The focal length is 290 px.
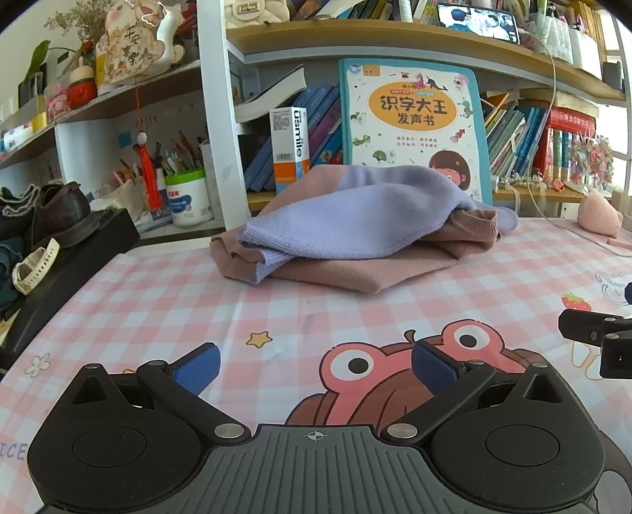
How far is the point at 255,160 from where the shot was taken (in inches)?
19.12

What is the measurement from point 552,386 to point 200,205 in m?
0.541

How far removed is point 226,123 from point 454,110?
1.178 ft

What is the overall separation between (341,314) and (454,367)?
154 mm

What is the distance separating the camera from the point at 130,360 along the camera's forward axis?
0.662ft

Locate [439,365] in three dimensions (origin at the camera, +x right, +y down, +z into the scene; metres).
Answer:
(0.048, 0.037, 0.105)

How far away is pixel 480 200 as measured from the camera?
1.340ft

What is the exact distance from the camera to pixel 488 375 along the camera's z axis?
0.247ft

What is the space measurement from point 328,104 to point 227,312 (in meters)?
0.389

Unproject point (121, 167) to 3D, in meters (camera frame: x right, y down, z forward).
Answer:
(-0.482, -0.260, 0.579)

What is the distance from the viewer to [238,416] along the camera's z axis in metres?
0.158

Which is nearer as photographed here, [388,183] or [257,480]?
[257,480]

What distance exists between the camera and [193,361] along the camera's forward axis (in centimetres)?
10.4

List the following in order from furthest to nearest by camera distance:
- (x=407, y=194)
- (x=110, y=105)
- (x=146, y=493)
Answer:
(x=110, y=105), (x=407, y=194), (x=146, y=493)

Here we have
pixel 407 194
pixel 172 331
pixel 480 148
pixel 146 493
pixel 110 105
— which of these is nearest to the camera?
pixel 146 493

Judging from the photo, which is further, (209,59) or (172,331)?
(209,59)

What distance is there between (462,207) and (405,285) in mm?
126

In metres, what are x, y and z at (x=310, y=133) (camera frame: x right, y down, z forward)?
(-0.011, -0.239, 0.467)

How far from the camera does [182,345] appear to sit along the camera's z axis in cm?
21.8

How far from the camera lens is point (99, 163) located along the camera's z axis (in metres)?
0.560

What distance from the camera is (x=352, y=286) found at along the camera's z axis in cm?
26.2

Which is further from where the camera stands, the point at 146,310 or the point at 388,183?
the point at 388,183

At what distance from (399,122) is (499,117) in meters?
0.249
